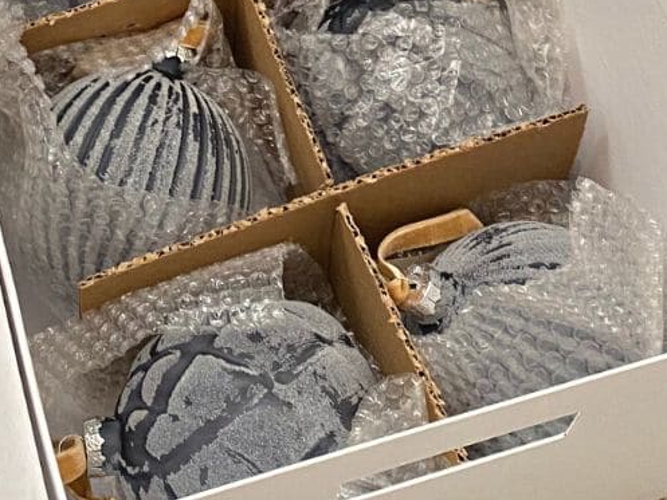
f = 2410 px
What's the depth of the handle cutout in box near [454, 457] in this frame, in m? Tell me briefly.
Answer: Close to 0.965 metres.
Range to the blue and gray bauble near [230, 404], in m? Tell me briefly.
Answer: The blue and gray bauble near [230, 404] sits about 0.946 metres away.
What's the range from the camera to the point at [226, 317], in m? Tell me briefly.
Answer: Roughly 0.979 metres from the viewpoint.
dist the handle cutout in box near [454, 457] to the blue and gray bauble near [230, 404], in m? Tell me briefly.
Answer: I get 0.095 metres.
